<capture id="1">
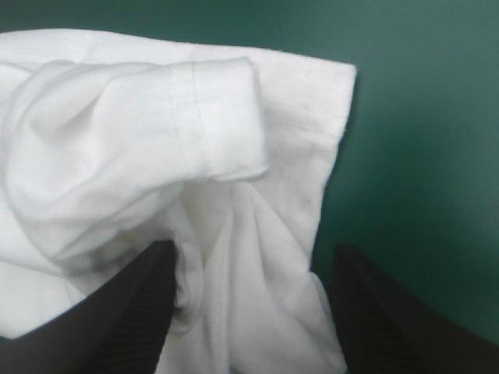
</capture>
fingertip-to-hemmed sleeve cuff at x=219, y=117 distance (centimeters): 5
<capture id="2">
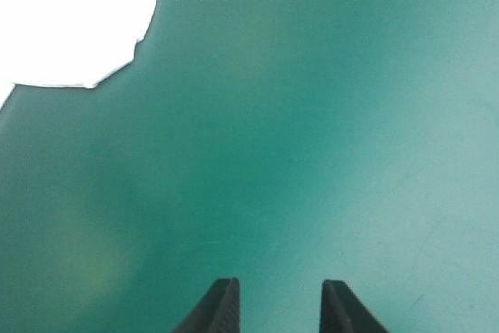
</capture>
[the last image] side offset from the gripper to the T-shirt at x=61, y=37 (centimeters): left by 22
